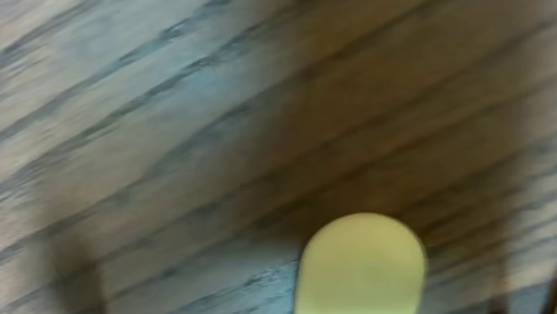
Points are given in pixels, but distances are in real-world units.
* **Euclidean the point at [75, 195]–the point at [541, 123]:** 0.083 meters
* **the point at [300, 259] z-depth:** 0.091 meters
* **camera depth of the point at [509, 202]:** 0.085 meters
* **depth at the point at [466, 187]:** 0.085 meters
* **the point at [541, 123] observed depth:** 0.081 meters
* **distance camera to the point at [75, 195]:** 0.090 meters
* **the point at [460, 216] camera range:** 0.087 meters
